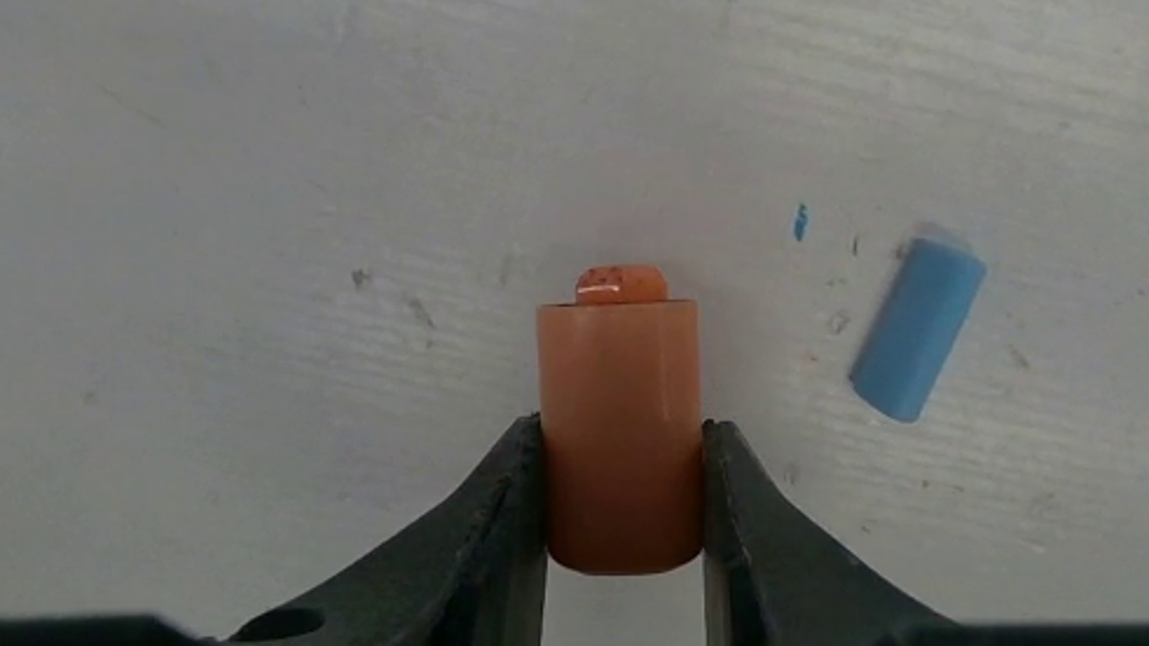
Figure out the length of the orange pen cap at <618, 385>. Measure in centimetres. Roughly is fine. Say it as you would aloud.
Four centimetres.
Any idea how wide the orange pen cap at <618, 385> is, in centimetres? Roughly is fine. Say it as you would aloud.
Two centimetres.
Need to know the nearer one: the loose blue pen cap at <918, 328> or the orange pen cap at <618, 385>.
The orange pen cap.
